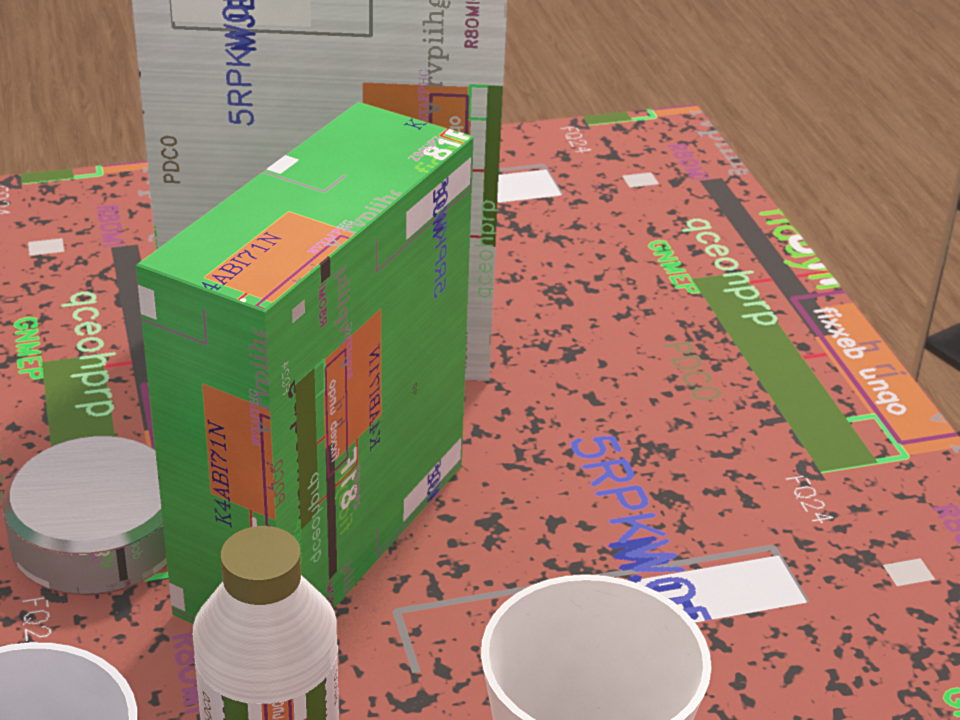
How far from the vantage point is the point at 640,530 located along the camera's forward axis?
2.794ft

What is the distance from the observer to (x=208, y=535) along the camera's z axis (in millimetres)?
745

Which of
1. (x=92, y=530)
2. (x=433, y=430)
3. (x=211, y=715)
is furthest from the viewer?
(x=433, y=430)

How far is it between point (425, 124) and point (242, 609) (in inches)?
10.02

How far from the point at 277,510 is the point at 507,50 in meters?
2.637

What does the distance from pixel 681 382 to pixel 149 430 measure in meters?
0.297

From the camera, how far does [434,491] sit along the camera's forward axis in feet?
2.833

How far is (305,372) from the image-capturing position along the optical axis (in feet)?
2.287

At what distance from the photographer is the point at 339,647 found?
779mm

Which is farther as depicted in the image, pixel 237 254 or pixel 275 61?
pixel 275 61

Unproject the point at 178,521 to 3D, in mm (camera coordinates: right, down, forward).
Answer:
(-135, 72, 751)

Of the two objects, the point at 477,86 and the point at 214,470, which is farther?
the point at 477,86

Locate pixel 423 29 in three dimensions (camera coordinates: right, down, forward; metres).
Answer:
(-0.028, -0.161, 0.821)

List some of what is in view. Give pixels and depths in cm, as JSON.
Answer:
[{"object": "bottle", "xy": [265, 636], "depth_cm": 63.9}, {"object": "can", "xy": [87, 516], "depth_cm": 79.4}]

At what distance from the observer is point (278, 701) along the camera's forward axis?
2.128 ft

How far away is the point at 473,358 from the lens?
93.8cm

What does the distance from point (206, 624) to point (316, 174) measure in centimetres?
20.6

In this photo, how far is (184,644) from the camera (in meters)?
0.778
